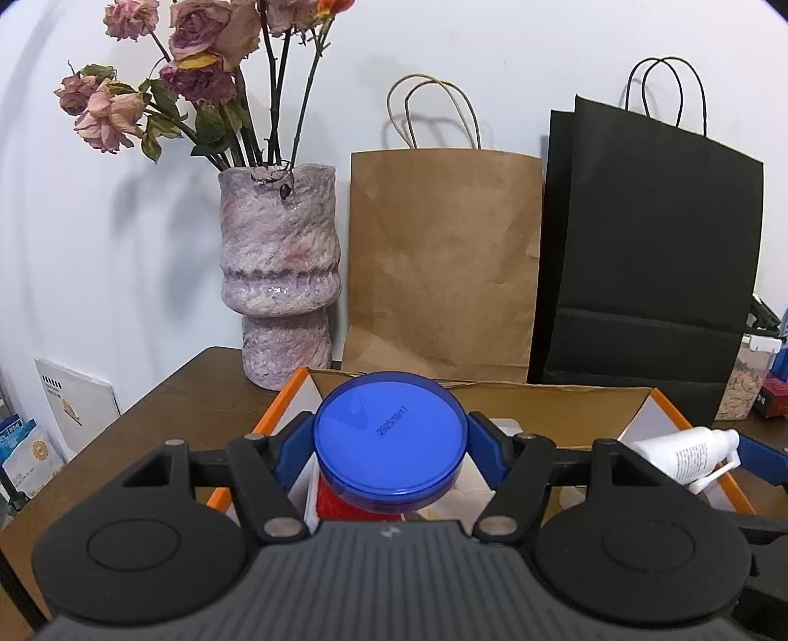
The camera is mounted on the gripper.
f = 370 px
**Question:** Find the true width of the round blue lid at <389, 432>.
**Answer:** ~6.0 cm

**Question:** Let me know the depth of the brown paper bag at <444, 226>.
**Answer:** ~36.0 cm

**Question:** Measure the black bag at <652, 214> to the round blue lid at <389, 432>, straight line.
**Answer:** ~31.7 cm

